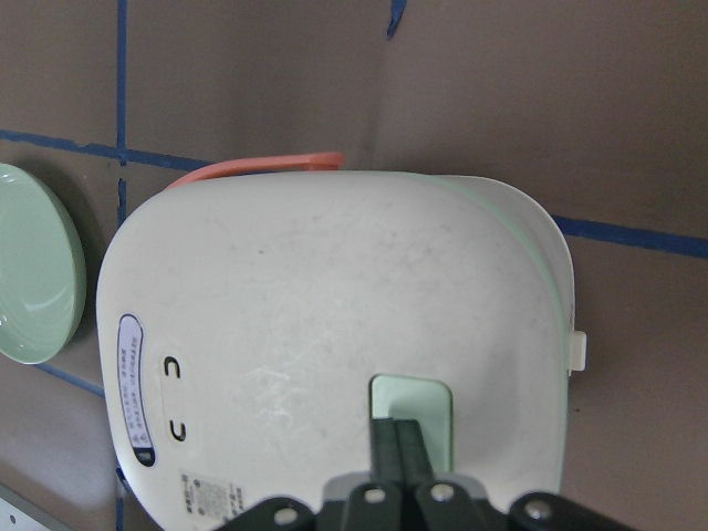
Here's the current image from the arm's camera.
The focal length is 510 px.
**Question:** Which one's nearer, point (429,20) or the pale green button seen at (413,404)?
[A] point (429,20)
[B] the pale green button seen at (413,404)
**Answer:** B

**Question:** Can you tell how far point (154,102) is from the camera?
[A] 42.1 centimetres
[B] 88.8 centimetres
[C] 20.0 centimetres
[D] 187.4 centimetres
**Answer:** A

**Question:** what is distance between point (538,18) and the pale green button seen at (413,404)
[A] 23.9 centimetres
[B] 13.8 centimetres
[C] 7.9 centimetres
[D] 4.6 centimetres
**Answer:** A

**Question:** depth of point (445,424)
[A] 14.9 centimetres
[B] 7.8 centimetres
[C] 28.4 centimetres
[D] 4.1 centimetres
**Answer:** A

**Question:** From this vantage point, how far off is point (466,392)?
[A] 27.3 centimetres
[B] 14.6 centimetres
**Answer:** B

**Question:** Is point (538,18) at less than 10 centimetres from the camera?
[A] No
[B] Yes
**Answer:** A

